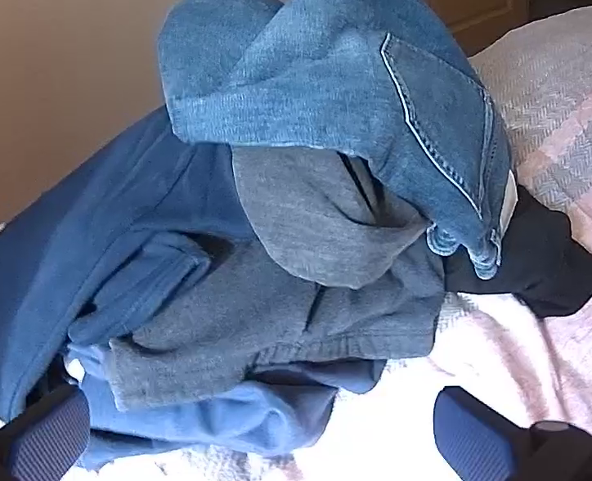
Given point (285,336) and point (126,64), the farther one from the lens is point (126,64).
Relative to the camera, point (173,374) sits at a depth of 20.2 inches.
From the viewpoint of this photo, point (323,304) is 22.2 inches away.
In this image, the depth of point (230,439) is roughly 22.0 inches.
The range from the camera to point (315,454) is 22.1 inches.
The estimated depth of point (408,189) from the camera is 21.6 inches.
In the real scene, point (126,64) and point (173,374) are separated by 46.8 inches, point to point.
